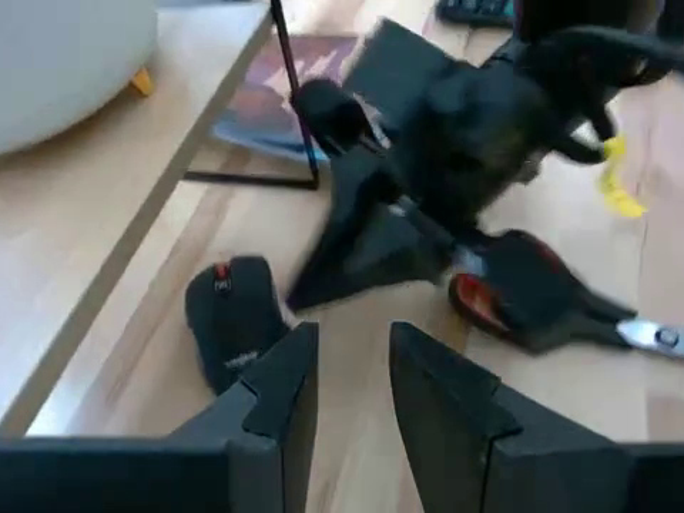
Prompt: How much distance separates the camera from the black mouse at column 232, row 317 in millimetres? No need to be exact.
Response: 276 millimetres

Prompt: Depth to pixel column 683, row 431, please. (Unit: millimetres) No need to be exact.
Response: 239 millimetres

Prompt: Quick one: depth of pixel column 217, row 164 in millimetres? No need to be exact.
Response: 413 millimetres

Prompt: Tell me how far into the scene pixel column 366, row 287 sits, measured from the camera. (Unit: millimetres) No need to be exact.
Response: 232 millimetres

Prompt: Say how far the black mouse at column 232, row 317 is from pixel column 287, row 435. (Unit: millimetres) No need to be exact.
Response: 225 millimetres

